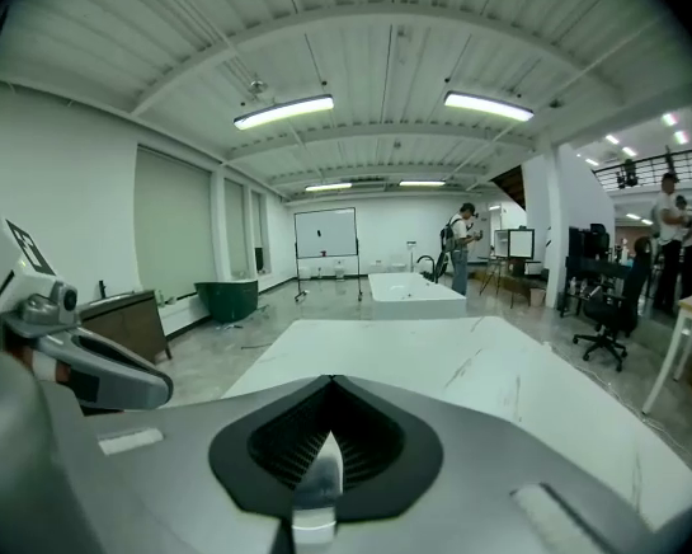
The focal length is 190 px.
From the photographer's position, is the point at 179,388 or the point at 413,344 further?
the point at 179,388

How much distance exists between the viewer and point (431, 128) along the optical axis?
2.47 meters

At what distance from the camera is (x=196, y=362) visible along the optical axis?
5.022 ft

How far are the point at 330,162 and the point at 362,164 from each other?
0.76 meters

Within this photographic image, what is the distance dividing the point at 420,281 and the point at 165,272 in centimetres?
346.5

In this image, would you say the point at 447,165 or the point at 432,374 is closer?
the point at 432,374

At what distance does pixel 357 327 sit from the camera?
58.5cm

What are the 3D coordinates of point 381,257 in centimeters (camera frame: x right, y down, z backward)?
(98.7, -55.0, -528.0)

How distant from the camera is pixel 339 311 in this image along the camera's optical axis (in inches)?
116.18

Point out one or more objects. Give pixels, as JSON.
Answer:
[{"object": "hall", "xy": [466, 247]}]

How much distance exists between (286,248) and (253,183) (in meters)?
1.96

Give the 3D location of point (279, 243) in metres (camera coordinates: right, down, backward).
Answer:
(-1.860, -0.965, -5.217)

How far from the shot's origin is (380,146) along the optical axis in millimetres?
3314

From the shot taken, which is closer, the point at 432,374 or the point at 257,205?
the point at 432,374

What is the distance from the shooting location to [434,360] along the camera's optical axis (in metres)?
0.39

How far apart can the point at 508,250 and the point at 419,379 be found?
340.8 cm

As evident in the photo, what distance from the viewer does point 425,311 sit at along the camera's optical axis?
149.9 centimetres

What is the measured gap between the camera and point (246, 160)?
3258 millimetres
